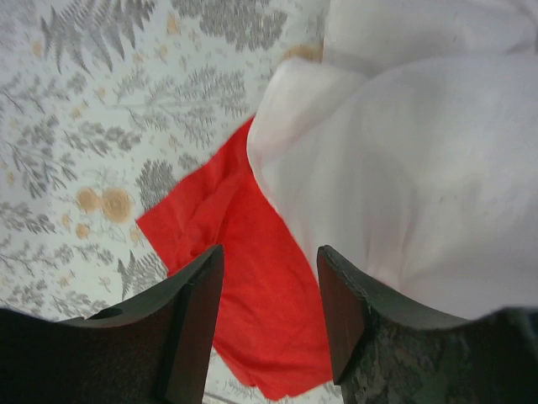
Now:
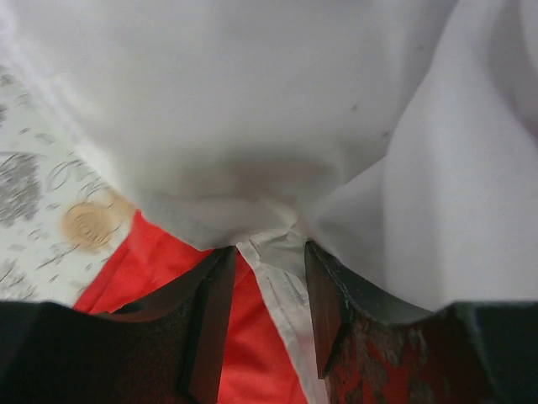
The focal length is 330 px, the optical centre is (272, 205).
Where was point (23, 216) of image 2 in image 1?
[263, 46]
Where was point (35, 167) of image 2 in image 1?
[285, 20]
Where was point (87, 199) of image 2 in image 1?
[305, 45]
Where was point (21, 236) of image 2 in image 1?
[255, 58]
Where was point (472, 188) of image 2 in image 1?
out of view
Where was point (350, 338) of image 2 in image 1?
on the gripper
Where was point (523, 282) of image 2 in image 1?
out of view
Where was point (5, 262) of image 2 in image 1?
[238, 71]
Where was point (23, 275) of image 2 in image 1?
[244, 82]
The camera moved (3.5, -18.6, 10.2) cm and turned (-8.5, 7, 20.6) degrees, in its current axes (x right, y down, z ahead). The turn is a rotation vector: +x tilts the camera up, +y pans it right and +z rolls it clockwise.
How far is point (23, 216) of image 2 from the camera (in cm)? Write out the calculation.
In image 1: (263, 46)
Lens distortion: small
Without the rotation = (263, 46) rotated by (8.5, -7, -20.6) degrees = (149, 0)
Shift in y = 0 − 216 = -216 px
Pixels from centre = 0 − 205 = -205 px
Depth = (focal length × move down − pixels from centre × move ahead) ÷ shift = (330 × (-18.6) − (-205) × 10.2) ÷ (-216) = (-6138 − (-2091)) ÷ (-216) = -4047 ÷ (-216) = 18.7 cm
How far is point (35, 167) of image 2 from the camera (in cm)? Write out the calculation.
In image 1: (285, 20)
Lens distortion: small
Without the rotation = (285, 20) rotated by (8.5, -7, -20.6) degrees = (161, -37)
Shift in y = -37 − 167 = -204 px
Pixels from centre = -37 − 205 = -242 px
Depth = (focal length × move down − pixels from centre × move ahead) ÷ shift = (330 × (-18.6) − (-242) × 10.2) ÷ (-204) = (-6138 − (-2468.4)) ÷ (-204) = -3669.6 ÷ (-204) = 18.0 cm
